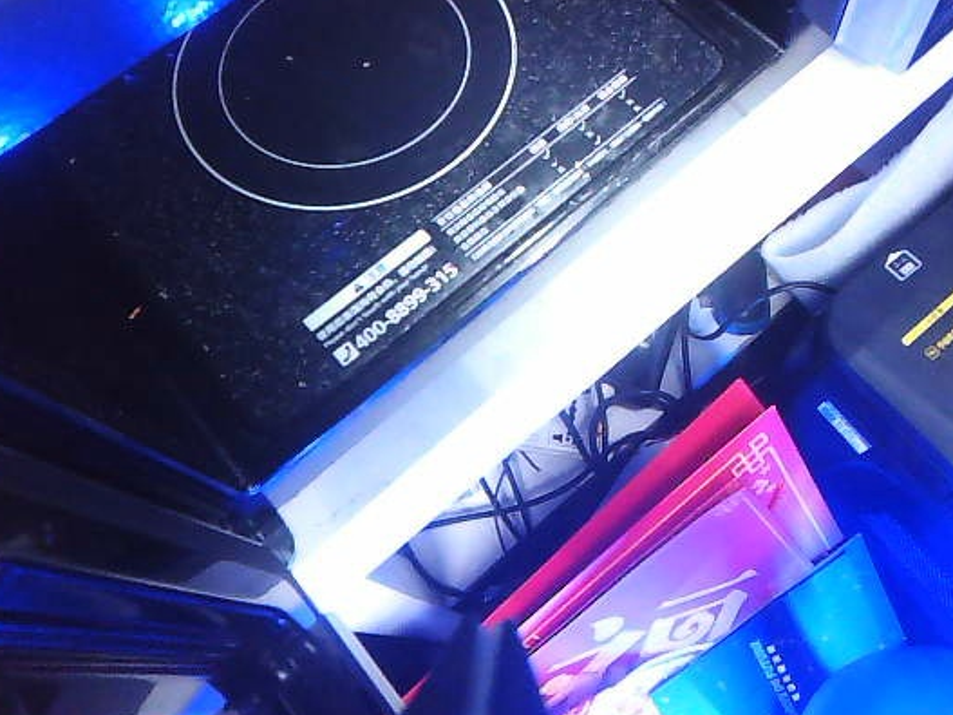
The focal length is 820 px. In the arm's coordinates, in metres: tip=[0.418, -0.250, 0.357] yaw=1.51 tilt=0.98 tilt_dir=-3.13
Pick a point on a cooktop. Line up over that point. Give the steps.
Cooktop: at (241, 238)
Spot straight below the gripper: (599, 696)
Gap right in the picture ≈ -0.152 m
Gap up in the picture ≈ 0.172 m
Picture right, in the arm's axes = (cos(yaw), sin(yaw)) = (cos(1.51), sin(1.51)) = (0.061, 0.998)
Picture up, in the arm's axes = (-sin(yaw), cos(yaw)) = (-0.998, 0.061)
Move = gap right · picture right + gap up · picture up = -0.152 · (0.061, 0.998) + 0.172 · (-0.998, 0.061) = (-0.181, -0.141) m
New position = tip + move = (0.418, -0.250) + (-0.181, -0.141) = (0.237, -0.391) m
Distance to move = √((-0.181)² + (-0.141)²) = 0.229 m
Already lined up (within 0.02 m)? 0.229 ≥ 0.02, so no
